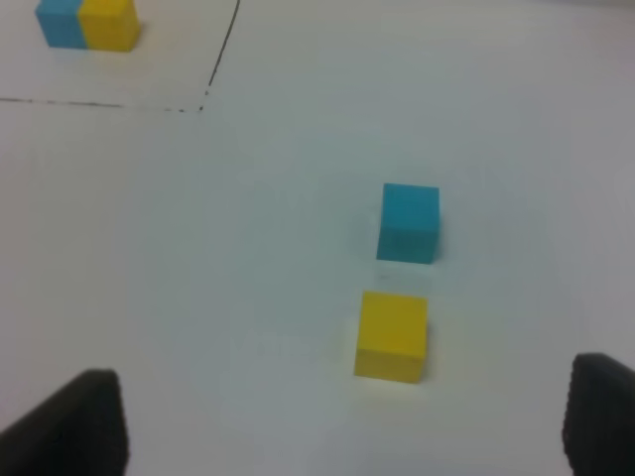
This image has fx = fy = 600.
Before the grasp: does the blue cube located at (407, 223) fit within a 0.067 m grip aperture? Yes.
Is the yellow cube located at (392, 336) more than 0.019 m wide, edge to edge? Yes.
